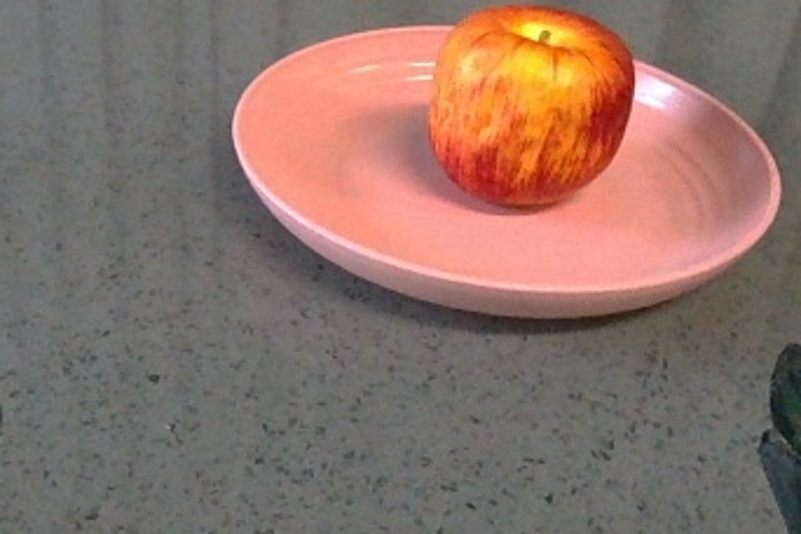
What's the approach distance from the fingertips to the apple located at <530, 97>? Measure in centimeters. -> 19.2
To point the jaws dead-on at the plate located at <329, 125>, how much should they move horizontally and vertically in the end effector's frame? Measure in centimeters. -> 1.2 right and 10.9 down
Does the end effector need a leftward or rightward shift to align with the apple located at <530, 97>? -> right
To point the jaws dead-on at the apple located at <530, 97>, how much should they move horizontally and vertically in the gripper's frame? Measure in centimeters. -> 7.2 right and 6.2 down
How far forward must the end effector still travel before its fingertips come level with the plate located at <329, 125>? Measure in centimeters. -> 26.2
